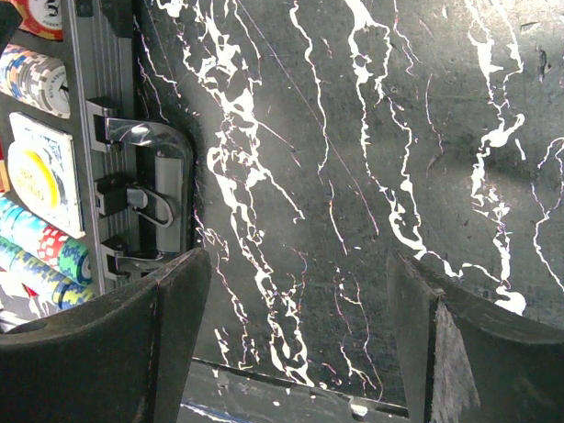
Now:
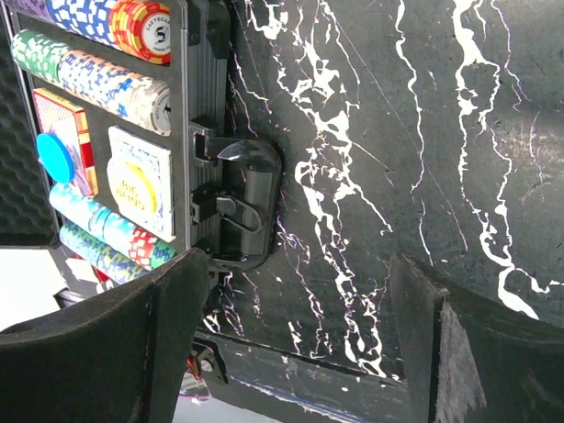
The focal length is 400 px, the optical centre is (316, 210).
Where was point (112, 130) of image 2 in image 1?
[13, 116]
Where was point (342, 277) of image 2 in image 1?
[261, 274]
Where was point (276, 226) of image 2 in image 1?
[194, 220]
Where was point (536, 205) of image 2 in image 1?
[440, 177]
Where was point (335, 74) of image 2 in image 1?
[236, 50]
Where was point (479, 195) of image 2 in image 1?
[384, 171]
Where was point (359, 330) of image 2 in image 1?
[283, 334]
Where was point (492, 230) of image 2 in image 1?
[401, 210]
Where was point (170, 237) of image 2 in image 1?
[79, 233]
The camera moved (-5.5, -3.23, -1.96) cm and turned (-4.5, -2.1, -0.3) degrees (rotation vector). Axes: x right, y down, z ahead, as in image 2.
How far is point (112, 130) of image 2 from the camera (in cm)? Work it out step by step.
Match in image 1: (13, 116)
Lens distortion: small
Without the rotation = (13, 116) rotated by (4.5, 2.1, 0.3) degrees = (30, 84)
Shift in x = 30 − 112 = -82 px
Pixels from centre = 30 − 316 = -286 px
Depth = (focal length × move right − pixels from centre × move ahead) / shift = (400 × (-5.5) − (-286) × (-1.96)) / (-82) = (-2200 − 560.56) / (-82) = -2760.56 / (-82) = 33.7 cm
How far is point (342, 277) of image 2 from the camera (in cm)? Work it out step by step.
Match in image 1: (261, 274)
Lens distortion: small
Without the rotation = (261, 274) rotated by (4.5, 2.1, 0.3) degrees = (276, 242)
Shift in x = 276 − 342 = -66 px
Pixels from centre = 276 − 316 = -40 px
Depth = (focal length × move right − pixels from centre × move ahead) / shift = (400 × (-5.5) − (-40) × (-1.96)) / (-66) = (-2200 − 78.4) / (-66) = -2278.4 / (-66) = 34.5 cm
